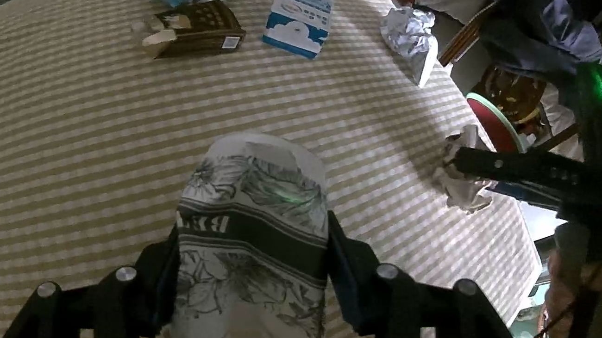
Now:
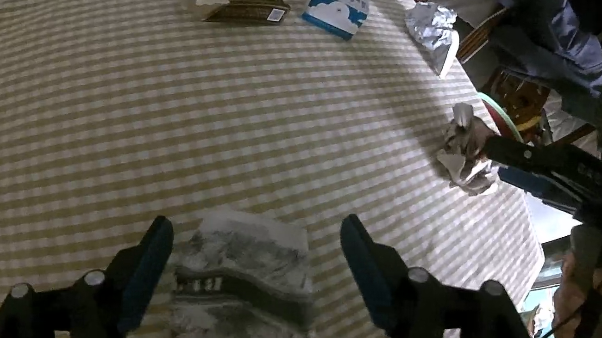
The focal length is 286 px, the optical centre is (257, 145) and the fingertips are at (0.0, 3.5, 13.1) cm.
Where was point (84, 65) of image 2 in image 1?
[49, 111]
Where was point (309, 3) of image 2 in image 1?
[266, 25]
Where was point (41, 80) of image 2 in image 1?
[13, 127]
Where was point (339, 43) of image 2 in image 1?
[302, 63]
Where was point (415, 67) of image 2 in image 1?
[390, 79]
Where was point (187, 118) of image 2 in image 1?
[141, 159]
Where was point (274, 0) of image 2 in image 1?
[230, 26]
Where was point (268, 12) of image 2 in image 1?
[221, 41]
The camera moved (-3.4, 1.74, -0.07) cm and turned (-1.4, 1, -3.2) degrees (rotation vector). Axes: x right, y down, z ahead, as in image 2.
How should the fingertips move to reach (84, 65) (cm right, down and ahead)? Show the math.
Same point in image 1: (49, 111)
Lens distortion: too large to triangulate
Depth: about 16.5 cm
Right of the camera: about -12.0 cm
Down from the camera: about -5.5 cm
From the fingertips = (right, down, depth) - fingertips = (-12.0, -5.5, 16.5) - (0.0, 3.5, 13.1) = (-12.0, -9.0, 3.4) cm
If I closed now, would that point be between the fingertips? no
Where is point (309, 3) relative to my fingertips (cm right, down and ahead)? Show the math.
Same point in image 1: (266, 25)
Lens distortion: too large to triangulate
Depth: about 21.7 cm
Right of the camera: about 4.3 cm
Down from the camera: about -12.0 cm
From the fingertips = (right, down, depth) - fingertips = (4.3, -12.0, 21.7) - (0.0, 3.5, 13.1) = (4.3, -15.5, 8.6) cm
If I closed now, would that point be between the fingertips? no
